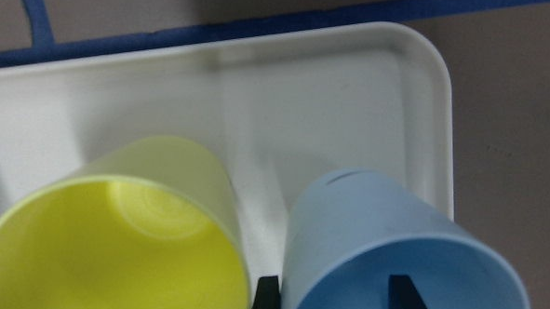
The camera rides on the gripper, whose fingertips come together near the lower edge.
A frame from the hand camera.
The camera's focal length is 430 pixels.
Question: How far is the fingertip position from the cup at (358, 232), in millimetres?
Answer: 36

